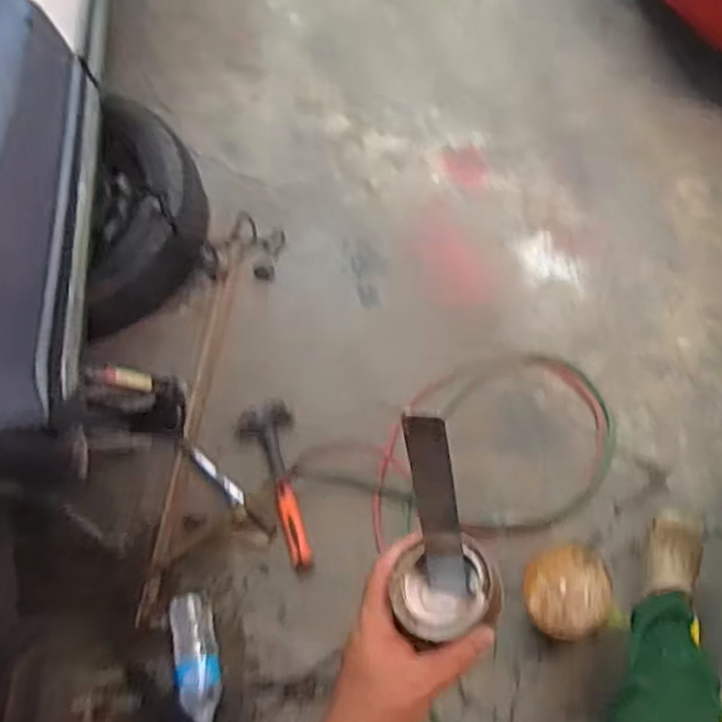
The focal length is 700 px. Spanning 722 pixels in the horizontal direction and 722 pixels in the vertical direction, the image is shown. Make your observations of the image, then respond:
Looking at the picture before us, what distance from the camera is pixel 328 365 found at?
1.774 metres

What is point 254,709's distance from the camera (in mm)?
1502

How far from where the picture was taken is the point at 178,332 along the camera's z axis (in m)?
1.832

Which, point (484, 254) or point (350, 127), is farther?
point (350, 127)

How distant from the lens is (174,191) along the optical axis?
1.814 metres

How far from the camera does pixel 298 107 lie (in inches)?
82.76

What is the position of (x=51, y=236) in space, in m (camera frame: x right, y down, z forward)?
(-0.477, -0.193, 1.259)

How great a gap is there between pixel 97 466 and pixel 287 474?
1.451ft

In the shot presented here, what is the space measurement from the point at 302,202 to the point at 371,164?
8.28 inches

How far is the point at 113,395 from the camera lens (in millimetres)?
1732

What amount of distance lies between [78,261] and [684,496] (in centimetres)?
128.4

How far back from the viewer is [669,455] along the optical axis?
4.813ft

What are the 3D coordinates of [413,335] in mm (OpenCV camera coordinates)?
(137, -60, 1736)

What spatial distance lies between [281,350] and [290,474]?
346 millimetres

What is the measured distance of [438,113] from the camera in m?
2.038

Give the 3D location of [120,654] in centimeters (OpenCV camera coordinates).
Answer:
(-49.9, 63.4, 159.3)

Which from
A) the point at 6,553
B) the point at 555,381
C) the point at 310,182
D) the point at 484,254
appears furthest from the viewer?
the point at 310,182

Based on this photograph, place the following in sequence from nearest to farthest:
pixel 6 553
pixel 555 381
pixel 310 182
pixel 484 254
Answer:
1. pixel 6 553
2. pixel 555 381
3. pixel 484 254
4. pixel 310 182

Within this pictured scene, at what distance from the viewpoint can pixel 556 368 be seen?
5.188ft

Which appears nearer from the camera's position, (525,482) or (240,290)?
(525,482)

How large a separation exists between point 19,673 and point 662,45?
209.0 centimetres

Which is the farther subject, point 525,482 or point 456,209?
point 456,209

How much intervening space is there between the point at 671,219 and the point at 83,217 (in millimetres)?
1297
